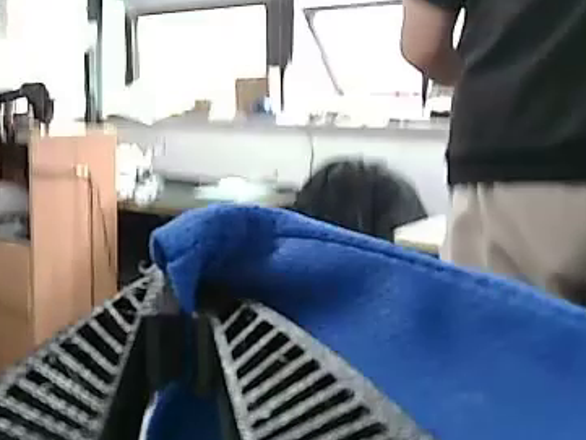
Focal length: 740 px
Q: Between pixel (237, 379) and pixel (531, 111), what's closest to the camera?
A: pixel (237, 379)
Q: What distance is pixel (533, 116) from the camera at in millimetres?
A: about 712 millimetres
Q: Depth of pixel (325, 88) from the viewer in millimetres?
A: about 2200 millimetres
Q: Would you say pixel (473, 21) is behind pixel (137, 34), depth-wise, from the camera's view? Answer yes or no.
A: no
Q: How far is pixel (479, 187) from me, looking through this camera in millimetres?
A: about 764 millimetres
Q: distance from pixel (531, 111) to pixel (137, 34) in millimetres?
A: about 2138 millimetres
